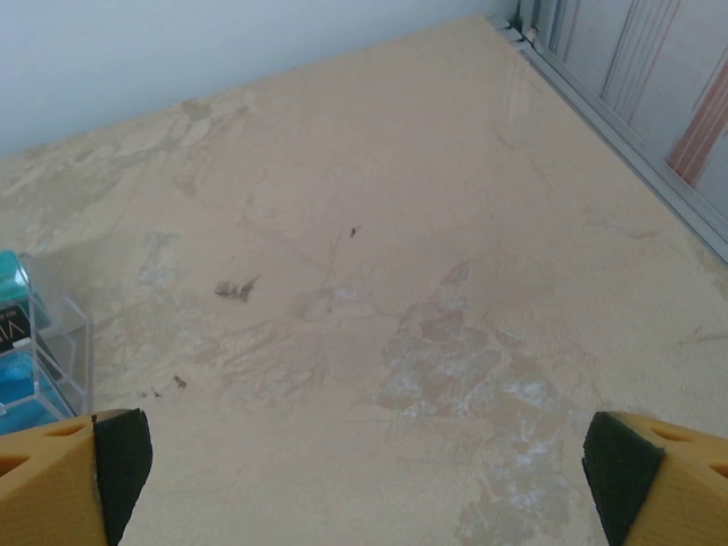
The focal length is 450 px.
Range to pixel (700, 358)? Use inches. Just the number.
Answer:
10.2
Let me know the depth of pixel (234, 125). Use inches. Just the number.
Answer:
17.7
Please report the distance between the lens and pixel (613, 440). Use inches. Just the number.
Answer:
3.3
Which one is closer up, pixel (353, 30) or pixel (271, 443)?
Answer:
pixel (271, 443)
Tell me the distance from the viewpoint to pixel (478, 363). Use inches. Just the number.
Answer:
10.9
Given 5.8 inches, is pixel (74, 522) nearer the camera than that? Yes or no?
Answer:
yes
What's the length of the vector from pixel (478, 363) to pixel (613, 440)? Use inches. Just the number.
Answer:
7.7
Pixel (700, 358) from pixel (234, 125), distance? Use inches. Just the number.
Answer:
16.7
